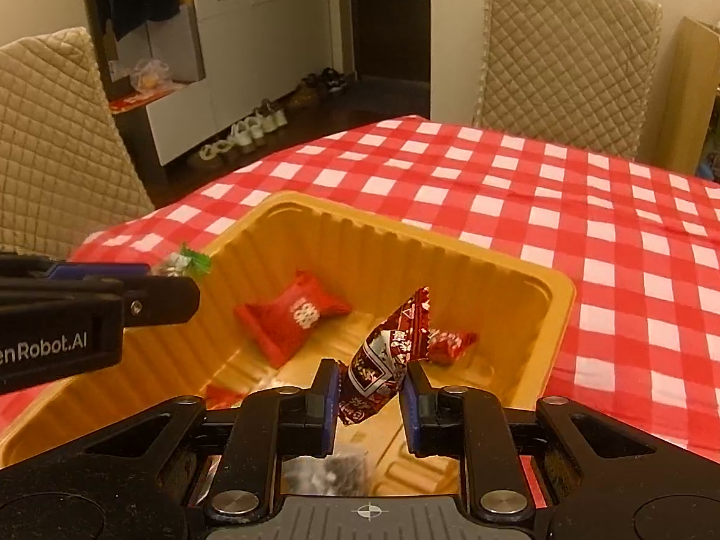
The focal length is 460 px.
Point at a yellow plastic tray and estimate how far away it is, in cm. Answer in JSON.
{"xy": [371, 260], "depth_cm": 29.7}
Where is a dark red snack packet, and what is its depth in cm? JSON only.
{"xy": [371, 379], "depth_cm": 13.2}
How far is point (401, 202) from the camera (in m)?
0.43
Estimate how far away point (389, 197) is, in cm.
43.5
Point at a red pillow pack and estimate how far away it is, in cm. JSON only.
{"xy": [279, 327], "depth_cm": 28.5}
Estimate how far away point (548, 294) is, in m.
0.24
